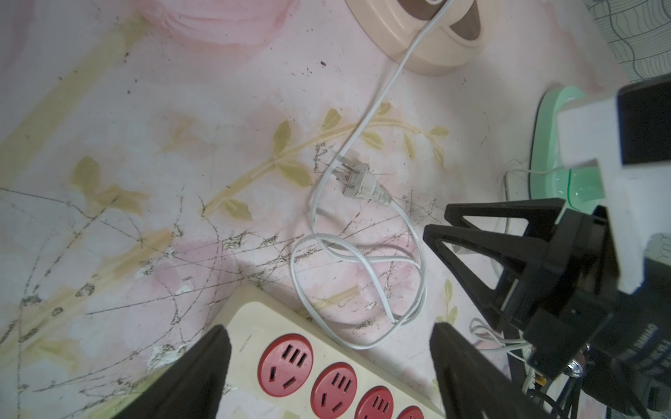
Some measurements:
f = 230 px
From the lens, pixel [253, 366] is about 14 centimeters away.
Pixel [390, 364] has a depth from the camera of 23 centimeters.
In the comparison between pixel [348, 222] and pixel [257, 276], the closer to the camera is pixel [257, 276].
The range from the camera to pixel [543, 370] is 14 centimeters.
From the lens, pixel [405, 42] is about 20 centimeters away.
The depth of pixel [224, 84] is 16 centimeters.
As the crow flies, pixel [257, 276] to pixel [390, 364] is 16 centimeters.
